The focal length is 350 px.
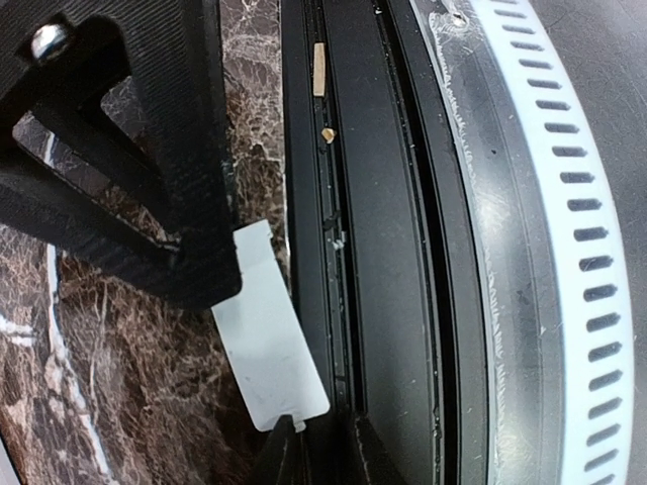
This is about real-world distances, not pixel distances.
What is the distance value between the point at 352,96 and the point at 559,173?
0.083 meters

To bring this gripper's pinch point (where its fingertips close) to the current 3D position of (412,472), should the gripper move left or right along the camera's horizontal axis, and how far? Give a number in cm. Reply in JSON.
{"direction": "right", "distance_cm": 2.8}

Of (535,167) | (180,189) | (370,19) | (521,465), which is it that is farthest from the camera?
(370,19)

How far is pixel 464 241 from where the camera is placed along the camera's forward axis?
0.104m

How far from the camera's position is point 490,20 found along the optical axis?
12.2 cm

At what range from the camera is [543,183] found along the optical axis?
104 millimetres

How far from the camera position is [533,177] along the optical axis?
0.343 feet

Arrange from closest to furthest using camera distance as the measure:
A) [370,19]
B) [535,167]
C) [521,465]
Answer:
[521,465]
[535,167]
[370,19]

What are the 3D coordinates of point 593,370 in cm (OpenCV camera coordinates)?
(9.8, 4.4, 8.8)

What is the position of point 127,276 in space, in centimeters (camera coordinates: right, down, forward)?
(-4.0, 0.7, 6.6)

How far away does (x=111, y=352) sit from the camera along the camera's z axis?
10.3 cm

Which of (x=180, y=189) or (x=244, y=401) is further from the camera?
(x=244, y=401)

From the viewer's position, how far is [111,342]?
10.4 cm

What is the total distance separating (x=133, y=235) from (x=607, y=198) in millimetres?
157

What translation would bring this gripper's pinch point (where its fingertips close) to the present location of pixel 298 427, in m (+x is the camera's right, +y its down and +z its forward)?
(-0.007, 0.001, 0.002)

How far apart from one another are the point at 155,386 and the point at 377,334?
0.074 meters

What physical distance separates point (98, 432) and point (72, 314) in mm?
45

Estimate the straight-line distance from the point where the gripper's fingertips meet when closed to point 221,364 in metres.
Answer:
0.036

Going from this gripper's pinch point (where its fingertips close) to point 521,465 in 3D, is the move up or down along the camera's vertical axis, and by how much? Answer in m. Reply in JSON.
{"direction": "down", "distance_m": 0.019}

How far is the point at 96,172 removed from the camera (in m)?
0.118

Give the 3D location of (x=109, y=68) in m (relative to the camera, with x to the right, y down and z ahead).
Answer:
(-0.057, -0.049, 0.076)

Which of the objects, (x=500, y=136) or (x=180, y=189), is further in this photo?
(x=500, y=136)

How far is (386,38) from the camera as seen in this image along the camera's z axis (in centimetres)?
12.5

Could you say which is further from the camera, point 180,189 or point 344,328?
point 344,328

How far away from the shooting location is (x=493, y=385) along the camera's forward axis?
9.2cm

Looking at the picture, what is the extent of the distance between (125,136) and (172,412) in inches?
3.54

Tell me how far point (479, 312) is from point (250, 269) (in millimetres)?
73
